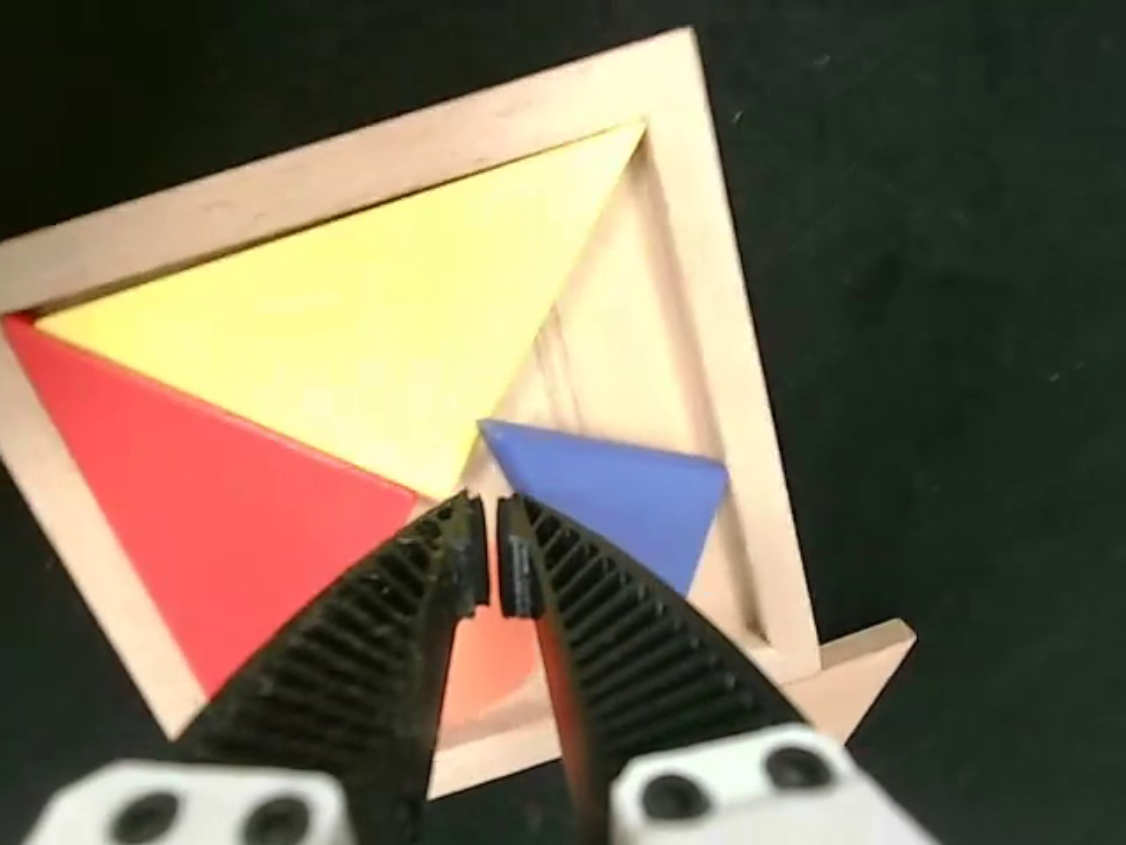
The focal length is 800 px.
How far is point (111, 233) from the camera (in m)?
0.123
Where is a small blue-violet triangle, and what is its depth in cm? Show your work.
Position in the image: (625, 502)
Edge pixels: (488, 449), (709, 531)
Apparent span = sqrt((709 - 488)^2 + (531 - 449)^2) = 236 px
Actual span ≈ 4.4 cm
Distance = focal length * actual span / apparent span = 800 * 4.4 / 236 = 14.9 cm
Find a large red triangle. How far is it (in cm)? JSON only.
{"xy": [196, 511], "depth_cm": 13.8}
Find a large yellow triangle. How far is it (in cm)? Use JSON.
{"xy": [354, 317], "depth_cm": 13.1}
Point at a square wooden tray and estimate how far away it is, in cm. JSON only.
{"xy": [354, 176], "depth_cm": 12.5}
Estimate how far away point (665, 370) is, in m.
0.146
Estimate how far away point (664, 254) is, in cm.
13.9
